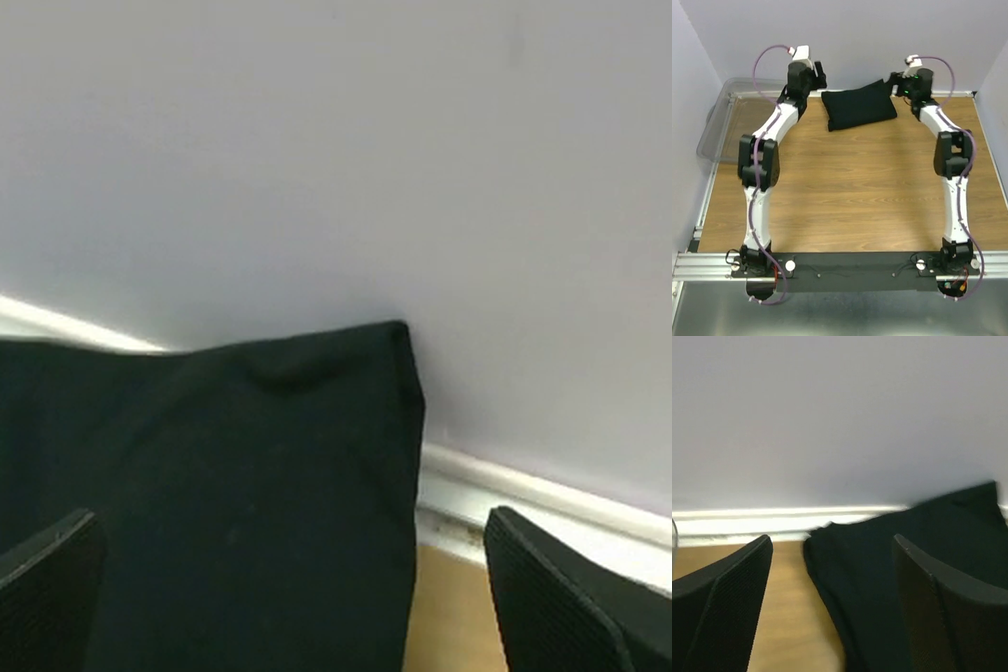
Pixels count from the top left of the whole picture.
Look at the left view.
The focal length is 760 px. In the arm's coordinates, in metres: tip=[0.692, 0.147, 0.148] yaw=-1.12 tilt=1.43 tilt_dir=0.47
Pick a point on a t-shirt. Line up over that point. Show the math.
T-shirt: pixel (220, 463)
Spot straight below the gripper: (350, 659)
Gap right in the image ≈ -0.047 m
Gap up in the image ≈ 0.074 m
Image right, in the arm's axes = (cos(yaw), sin(yaw)) = (cos(-1.12), sin(-1.12)) = (0.436, -0.900)
Image up, in the arm's axes = (-sin(yaw), cos(yaw)) = (0.900, 0.436)
Move = gap right × image right + gap up × image up = -0.047 × (0.436, -0.900) + 0.074 × (0.900, 0.436) = (0.046, 0.075) m
Goal = tip + move = (0.692, 0.147) + (0.046, 0.075) = (0.738, 0.222) m
Length of the move = √(0.046² + 0.075²) = 0.088 m
Lined up already (within 0.02 m)? 0.088 ≥ 0.02, so no
